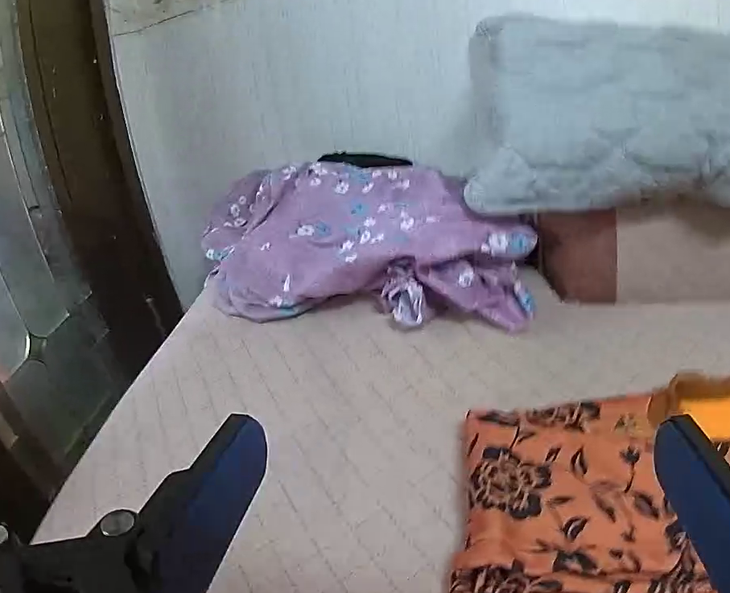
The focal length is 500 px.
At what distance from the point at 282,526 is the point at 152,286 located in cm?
80.7

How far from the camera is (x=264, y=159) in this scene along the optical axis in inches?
40.12

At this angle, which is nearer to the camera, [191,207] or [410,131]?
[410,131]

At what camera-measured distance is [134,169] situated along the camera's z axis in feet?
3.196

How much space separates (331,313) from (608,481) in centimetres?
40.8

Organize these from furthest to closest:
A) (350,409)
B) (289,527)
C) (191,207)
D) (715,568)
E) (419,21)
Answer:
(191,207) → (419,21) → (350,409) → (289,527) → (715,568)

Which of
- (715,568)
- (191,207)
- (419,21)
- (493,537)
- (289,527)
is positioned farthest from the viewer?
(191,207)

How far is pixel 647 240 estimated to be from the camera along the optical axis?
579 mm

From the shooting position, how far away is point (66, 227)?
0.824 metres

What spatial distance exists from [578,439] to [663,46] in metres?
0.600

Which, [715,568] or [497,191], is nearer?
[715,568]

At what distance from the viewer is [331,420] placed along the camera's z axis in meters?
0.502

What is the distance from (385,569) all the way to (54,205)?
839 millimetres

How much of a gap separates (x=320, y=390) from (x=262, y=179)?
20.18 inches

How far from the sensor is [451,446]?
0.449 m

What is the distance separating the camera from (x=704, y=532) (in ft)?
0.234

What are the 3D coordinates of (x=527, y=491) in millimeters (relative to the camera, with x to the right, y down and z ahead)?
(125, 159, 361)

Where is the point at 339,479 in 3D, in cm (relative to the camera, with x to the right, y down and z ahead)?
(-2.8, 16.8, 43.6)

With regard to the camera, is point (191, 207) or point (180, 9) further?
point (191, 207)

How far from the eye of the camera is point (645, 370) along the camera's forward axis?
0.483m

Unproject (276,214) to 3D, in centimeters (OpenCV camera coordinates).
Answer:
(-15.1, -13.5, 81.4)

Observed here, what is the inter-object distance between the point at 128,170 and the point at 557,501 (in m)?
1.004

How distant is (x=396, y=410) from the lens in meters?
0.501
